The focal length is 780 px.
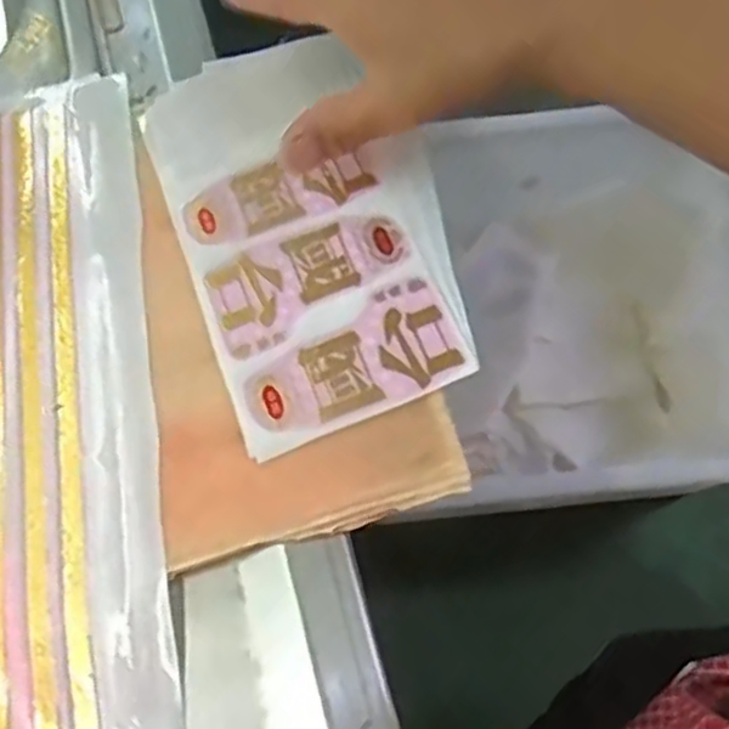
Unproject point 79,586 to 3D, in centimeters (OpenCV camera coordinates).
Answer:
(-10.8, 8.4, 29.5)

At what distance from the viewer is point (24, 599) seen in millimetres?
294

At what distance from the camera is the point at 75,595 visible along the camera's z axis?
29.4 cm

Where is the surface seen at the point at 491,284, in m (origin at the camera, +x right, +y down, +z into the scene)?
(0.158, -0.099, 0.970)

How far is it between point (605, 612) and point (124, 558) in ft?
2.830

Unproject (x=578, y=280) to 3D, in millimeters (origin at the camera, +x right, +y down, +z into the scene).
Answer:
(271, -107, 982)

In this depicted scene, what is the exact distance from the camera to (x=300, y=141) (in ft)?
1.051

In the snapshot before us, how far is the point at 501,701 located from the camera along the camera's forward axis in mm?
1016

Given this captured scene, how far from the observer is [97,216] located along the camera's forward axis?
0.357 m

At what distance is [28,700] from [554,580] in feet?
2.820

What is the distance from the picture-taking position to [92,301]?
1.118 ft

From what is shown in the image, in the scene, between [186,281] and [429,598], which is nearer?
[186,281]

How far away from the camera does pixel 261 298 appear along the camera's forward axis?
0.327 metres

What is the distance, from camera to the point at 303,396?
308 mm

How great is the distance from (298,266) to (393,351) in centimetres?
5.7

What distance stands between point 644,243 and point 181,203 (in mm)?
721

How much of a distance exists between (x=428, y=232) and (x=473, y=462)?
0.622 metres

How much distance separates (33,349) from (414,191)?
178mm

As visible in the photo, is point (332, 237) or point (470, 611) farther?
point (470, 611)

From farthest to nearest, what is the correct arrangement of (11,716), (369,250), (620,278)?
(620,278)
(369,250)
(11,716)

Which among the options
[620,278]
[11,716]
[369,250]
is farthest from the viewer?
[620,278]

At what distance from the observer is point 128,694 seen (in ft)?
0.922

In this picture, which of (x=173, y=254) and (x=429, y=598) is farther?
(x=429, y=598)
